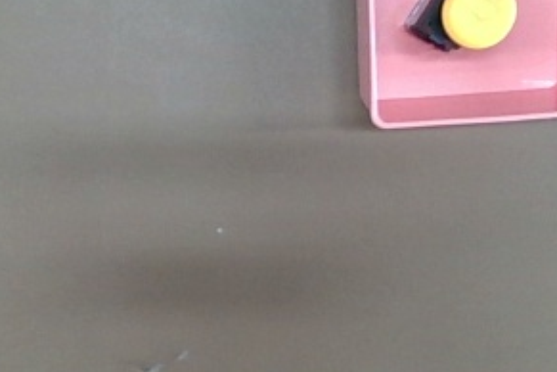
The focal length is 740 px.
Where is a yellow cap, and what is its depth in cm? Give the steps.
Position in the image: (477, 8)
Edge pixels: (443, 12), (515, 12)
Apparent size = 515 - 443 = 72 px
True size ≈ 4.0 cm
Depth = focal length × true size / apparent size = 740 × 4.0 / 72 = 41.1 cm
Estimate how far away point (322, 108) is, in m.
0.493
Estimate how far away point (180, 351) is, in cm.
52.9
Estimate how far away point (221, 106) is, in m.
0.495
